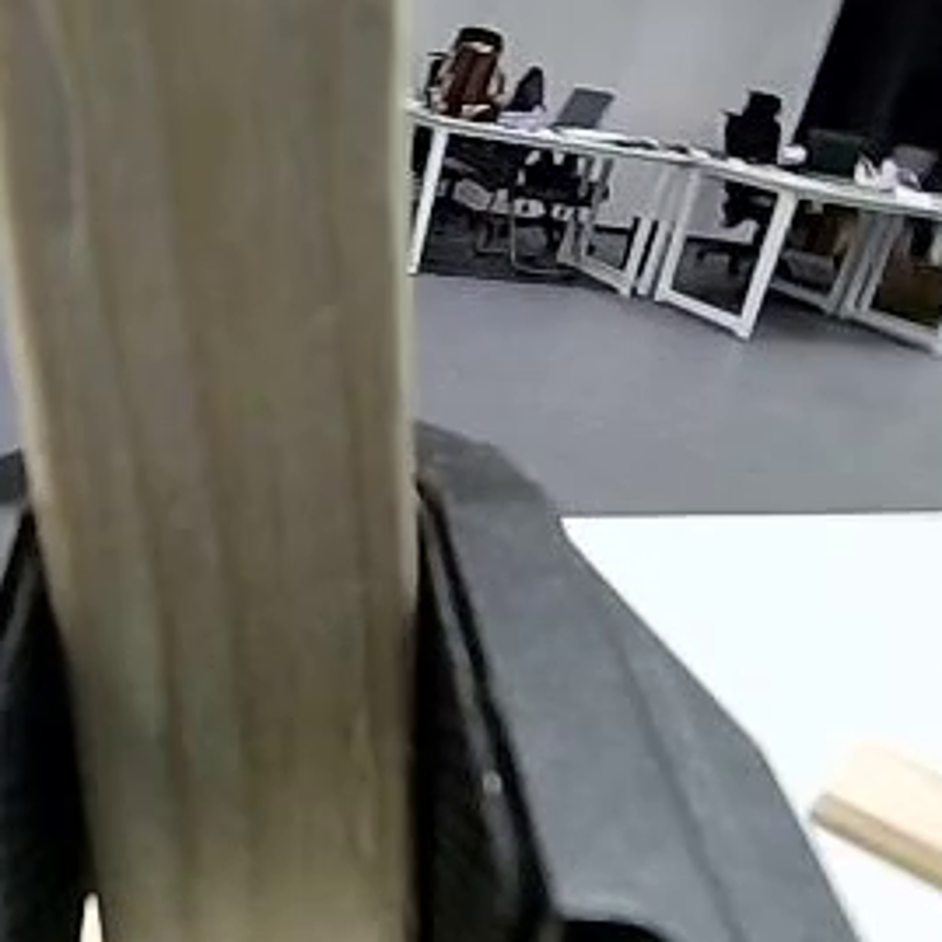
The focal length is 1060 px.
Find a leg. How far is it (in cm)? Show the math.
Position in the image: (201, 425)
Opposite edges: (33, 510), (415, 500)
Size in the image = sqrt((415 - 33)^2 + (510 - 500)^2) = 382 px
True size ≈ 2.6 cm
Distance from the camera = focal length * true size / size in the image = 1060 * 2.6 / 382 = 7.2 cm
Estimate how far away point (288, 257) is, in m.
0.068
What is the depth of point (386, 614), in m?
0.072
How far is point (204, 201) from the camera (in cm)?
6.7
